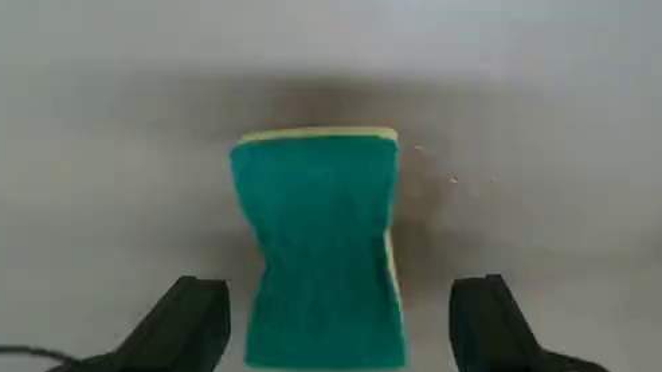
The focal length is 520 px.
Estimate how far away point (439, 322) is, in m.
0.251
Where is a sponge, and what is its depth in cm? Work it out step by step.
Location: (316, 188)
Edges: (312, 129), (322, 369)
Span in pixels = √((322 − 312)² + (369 − 129)²) = 240 px
Real span ≈ 10.3 cm
Distance = focal length × real span ÷ span in pixels = 520 × 10.3 ÷ 240 = 22.3 cm
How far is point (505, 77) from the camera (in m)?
0.233
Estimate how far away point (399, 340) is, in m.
0.220
